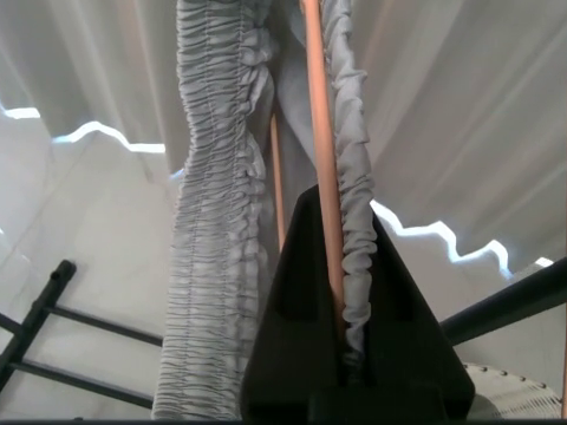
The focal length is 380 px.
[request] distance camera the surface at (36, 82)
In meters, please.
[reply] 1.113 meters
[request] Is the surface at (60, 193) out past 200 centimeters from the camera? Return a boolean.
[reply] false
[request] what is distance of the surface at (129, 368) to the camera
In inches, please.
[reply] 38.4 inches
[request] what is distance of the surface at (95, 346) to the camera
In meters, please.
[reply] 0.990 meters
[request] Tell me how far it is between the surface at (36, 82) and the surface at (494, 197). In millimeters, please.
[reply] 1351 millimeters
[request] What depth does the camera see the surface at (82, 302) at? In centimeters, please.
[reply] 104.2 centimeters
